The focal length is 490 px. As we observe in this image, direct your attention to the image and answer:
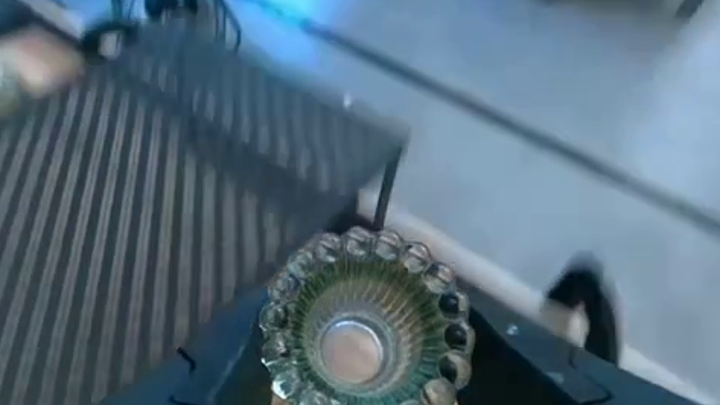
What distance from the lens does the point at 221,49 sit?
0.36 metres

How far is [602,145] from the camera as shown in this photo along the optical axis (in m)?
1.84

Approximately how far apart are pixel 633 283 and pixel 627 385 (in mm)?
1612

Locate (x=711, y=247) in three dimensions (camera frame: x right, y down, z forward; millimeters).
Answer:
(1082, 141, 1597)

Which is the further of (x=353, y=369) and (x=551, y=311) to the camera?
(x=551, y=311)

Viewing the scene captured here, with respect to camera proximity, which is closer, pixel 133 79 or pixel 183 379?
pixel 183 379

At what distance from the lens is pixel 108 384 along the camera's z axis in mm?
197

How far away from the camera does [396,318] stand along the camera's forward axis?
9.1 cm

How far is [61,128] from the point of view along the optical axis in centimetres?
29.2

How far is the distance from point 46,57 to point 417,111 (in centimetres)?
143.3

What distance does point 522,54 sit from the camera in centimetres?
215.6

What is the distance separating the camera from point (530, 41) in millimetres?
2221

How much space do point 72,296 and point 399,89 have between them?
1790mm

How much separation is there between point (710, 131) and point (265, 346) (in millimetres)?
2312

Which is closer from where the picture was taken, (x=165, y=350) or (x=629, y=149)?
(x=165, y=350)

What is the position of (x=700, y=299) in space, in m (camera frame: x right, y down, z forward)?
(0.970, 0.278, 1.468)

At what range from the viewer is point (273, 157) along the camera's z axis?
0.29 metres
